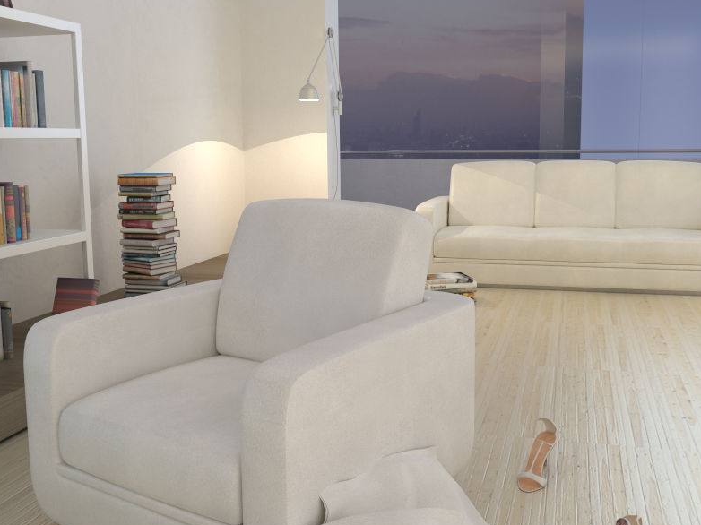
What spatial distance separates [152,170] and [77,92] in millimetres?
1536

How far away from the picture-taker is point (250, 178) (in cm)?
645

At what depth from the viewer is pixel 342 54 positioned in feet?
42.4

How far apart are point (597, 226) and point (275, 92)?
105 inches

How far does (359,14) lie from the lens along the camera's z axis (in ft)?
42.5

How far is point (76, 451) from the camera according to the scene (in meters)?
2.02

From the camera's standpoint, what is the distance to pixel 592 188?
227 inches

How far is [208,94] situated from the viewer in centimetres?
579

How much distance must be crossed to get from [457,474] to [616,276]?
3.31 m

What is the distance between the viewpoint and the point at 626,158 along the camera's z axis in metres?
8.08

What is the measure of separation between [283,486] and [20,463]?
1.39m

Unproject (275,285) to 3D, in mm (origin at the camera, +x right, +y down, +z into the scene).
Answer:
(-219, 67, 2343)

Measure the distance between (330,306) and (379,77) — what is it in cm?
1151

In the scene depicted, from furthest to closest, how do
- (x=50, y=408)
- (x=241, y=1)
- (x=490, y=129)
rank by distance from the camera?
(x=490, y=129), (x=241, y=1), (x=50, y=408)

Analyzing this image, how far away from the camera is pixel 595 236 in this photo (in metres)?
5.27

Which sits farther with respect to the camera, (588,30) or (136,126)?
(588,30)

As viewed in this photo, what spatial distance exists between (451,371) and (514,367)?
1538 mm

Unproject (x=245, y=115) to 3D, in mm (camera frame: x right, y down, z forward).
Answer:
(-847, -1187, 6378)

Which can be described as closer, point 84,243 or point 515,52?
point 84,243

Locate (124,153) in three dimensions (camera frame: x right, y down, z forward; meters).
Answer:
(-1.35, -0.65, 4.75)

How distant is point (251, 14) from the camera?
624cm

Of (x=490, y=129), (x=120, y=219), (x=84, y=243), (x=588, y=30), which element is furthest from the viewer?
(x=490, y=129)

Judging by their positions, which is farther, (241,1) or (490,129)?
(490,129)
